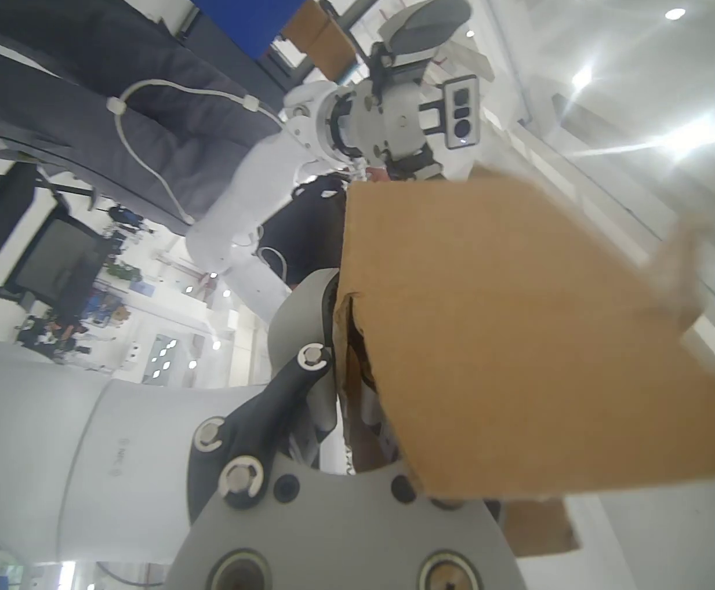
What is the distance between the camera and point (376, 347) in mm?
72

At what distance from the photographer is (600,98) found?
4.373 meters

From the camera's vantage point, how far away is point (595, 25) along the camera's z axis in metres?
3.766

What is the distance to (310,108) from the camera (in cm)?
30.4

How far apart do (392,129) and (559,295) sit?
0.210 meters

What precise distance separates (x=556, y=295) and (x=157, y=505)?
0.421 metres

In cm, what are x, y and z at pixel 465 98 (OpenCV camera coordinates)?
(10.9, -19.8, 27.5)

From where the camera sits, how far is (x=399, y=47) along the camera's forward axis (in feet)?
0.578

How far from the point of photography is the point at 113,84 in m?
0.555

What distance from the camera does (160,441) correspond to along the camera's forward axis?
1.020ft

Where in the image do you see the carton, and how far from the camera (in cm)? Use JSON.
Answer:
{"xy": [512, 350], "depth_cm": 7.1}

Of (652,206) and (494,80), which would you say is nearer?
(652,206)

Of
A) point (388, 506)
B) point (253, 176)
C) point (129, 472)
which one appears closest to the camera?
point (388, 506)

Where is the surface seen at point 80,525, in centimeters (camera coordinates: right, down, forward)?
(-28.3, 23.7, 24.4)

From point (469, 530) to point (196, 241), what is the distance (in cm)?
52.9

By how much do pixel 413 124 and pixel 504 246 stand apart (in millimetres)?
199

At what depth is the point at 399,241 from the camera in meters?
0.089

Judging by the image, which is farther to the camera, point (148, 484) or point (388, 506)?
point (148, 484)
